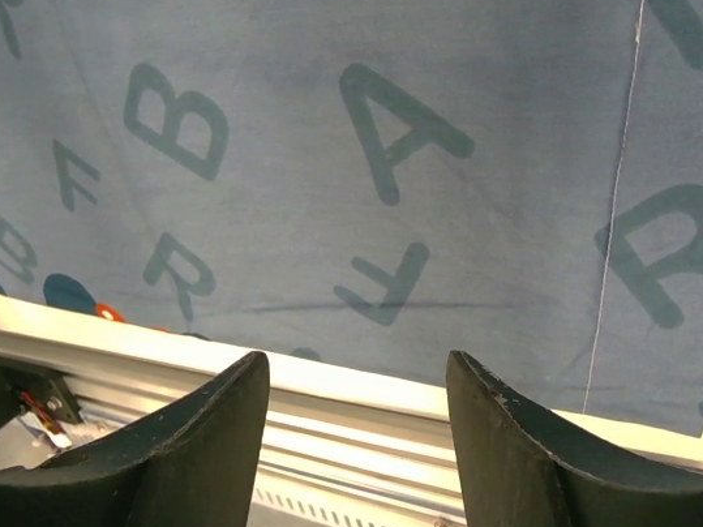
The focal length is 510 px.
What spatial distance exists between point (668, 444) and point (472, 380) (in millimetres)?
187

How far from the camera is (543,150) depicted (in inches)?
7.58

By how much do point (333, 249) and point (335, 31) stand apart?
0.339ft

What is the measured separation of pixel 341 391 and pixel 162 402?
19.6cm

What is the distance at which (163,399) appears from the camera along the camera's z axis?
435 mm

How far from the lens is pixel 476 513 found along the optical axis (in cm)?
10.9

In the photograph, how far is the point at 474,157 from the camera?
20.6 centimetres

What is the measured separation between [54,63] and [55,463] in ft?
0.88

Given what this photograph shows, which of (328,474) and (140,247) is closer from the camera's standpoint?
(140,247)

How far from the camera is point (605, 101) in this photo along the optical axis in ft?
0.57

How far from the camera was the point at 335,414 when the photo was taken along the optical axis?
344mm

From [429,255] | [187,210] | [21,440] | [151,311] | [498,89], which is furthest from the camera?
[21,440]

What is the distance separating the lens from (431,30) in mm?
188

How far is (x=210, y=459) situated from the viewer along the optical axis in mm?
91

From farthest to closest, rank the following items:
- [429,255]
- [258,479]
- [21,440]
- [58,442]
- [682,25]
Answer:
[21,440] > [58,442] > [258,479] > [429,255] > [682,25]

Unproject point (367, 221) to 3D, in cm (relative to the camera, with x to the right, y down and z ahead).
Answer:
(0.8, -2.0, 24.6)

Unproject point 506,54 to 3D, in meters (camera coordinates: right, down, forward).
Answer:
(0.055, -0.074, 0.181)

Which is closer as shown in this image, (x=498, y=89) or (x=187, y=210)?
(x=498, y=89)

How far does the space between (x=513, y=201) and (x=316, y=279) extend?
116mm

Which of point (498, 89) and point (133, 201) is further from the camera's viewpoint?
point (133, 201)

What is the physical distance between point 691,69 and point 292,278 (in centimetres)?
20.3

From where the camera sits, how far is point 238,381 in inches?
4.49

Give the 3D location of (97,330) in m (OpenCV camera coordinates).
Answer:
(-0.206, 0.055, 0.418)
